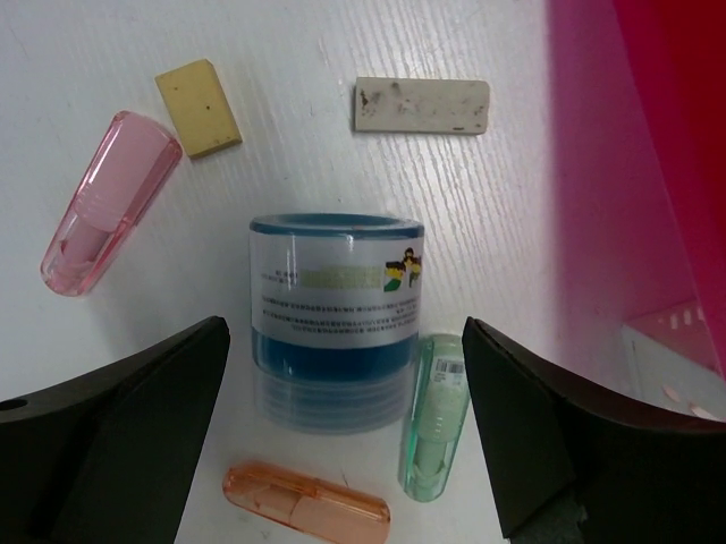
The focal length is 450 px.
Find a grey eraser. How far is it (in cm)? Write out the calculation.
Position in the image: (435, 107)
Edges: (355, 103), (487, 108)
Span in the image = √((487 - 355)² + (108 - 103)²) = 132 px
Real span ≈ 5.4 cm
Distance from the camera = focal length · real span / span in the image = 450 · 5.4 / 132 = 18.4 cm
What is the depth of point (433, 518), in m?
0.234
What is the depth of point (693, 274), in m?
0.138
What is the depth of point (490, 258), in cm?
20.5
